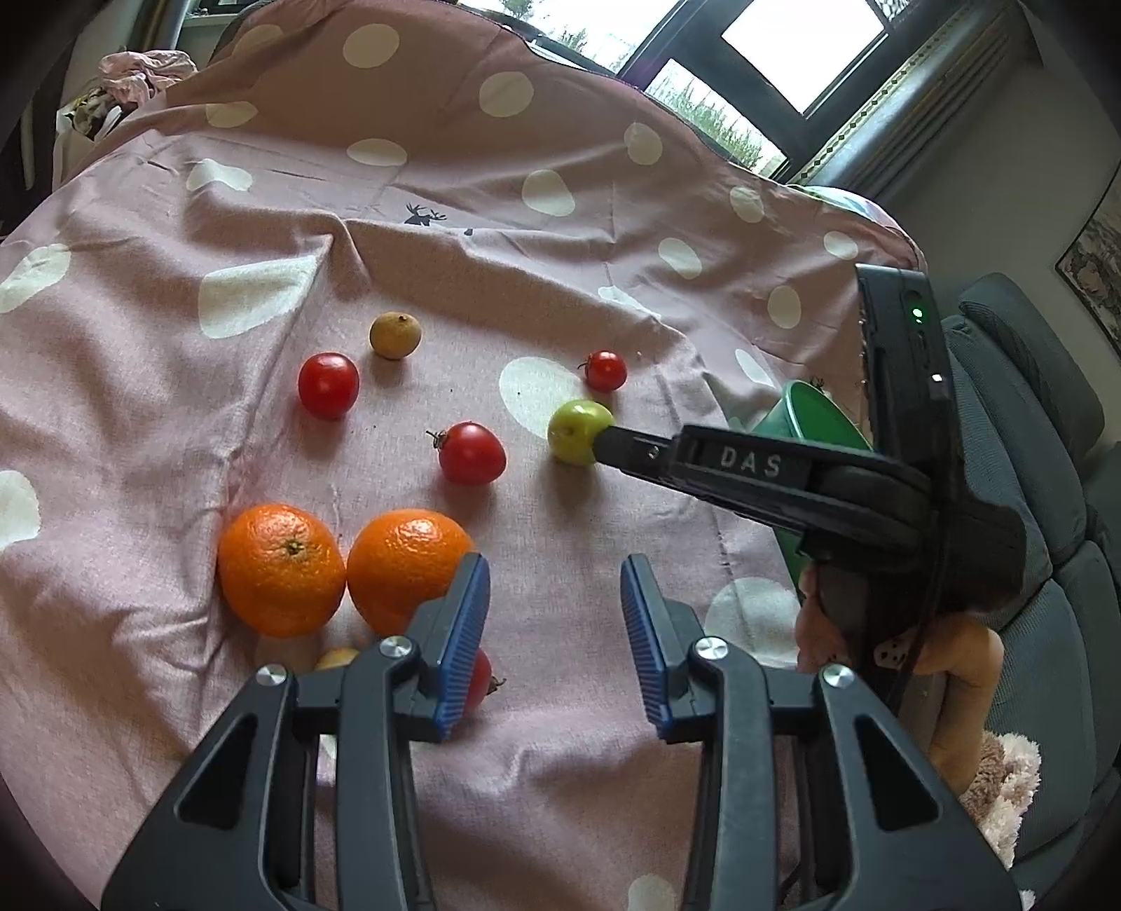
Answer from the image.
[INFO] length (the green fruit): 3.4 cm.
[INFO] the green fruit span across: 2.4 cm.
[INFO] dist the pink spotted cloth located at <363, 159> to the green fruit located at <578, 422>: 36.9 cm.
